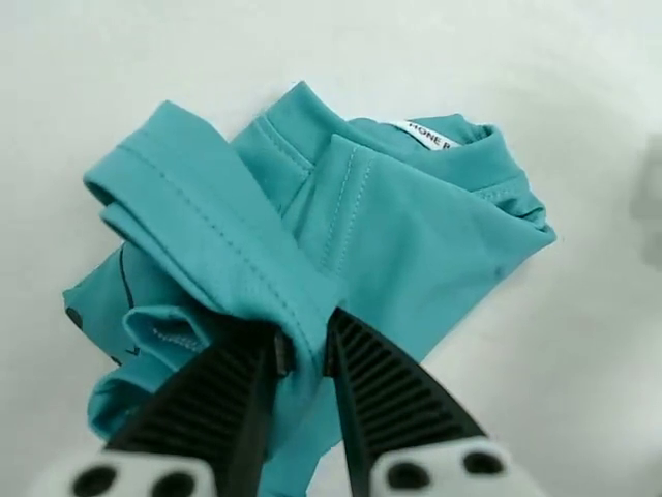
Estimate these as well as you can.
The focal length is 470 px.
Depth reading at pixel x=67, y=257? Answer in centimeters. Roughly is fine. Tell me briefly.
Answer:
The depth at pixel x=67, y=257 is 21 cm.
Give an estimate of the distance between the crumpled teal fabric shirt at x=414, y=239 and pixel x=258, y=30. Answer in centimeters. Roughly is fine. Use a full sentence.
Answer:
The crumpled teal fabric shirt at x=414, y=239 and pixel x=258, y=30 sit about 11 cm from each other.
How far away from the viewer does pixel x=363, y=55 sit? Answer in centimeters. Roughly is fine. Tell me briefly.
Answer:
Pixel x=363, y=55 has a depth from the camera of 20 cm.
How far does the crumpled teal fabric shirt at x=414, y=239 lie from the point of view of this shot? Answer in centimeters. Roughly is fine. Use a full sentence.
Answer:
The distance from the camera to the crumpled teal fabric shirt at x=414, y=239 is 17 cm.
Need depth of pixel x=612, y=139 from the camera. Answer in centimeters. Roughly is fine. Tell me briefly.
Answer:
Measured from the camera, pixel x=612, y=139 is 20 cm away.
